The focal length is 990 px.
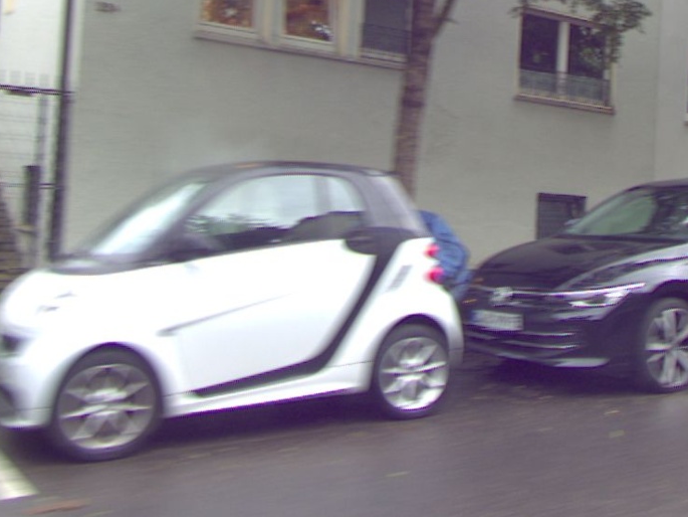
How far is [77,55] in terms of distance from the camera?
11.0 meters

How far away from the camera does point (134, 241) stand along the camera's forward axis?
5749mm

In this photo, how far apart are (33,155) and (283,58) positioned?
3.26 m

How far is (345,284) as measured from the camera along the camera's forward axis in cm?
596

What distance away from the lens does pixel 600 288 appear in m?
6.72

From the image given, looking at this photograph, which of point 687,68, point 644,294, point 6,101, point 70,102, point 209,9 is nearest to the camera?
point 644,294

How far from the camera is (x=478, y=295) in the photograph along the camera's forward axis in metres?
7.13

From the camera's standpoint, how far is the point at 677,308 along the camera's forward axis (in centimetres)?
704

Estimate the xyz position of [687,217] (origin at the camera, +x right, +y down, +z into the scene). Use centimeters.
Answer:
(308, -35, 877)

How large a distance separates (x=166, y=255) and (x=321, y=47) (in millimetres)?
7662

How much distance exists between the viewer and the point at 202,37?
1176 cm

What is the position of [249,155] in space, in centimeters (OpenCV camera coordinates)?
(-116, -123, 1224)

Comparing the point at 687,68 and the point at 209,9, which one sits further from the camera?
the point at 687,68

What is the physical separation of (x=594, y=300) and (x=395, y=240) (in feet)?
5.17

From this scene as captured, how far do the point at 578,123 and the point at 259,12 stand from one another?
575cm

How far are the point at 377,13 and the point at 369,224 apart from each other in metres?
8.26

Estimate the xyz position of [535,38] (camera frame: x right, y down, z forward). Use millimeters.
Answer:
(3551, -3897, 17876)

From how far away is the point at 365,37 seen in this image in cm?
1317

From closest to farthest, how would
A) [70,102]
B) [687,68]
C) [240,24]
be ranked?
[70,102] → [240,24] → [687,68]

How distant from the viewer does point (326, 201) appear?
617 cm

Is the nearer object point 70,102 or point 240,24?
point 70,102

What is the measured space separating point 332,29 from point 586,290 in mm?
7084
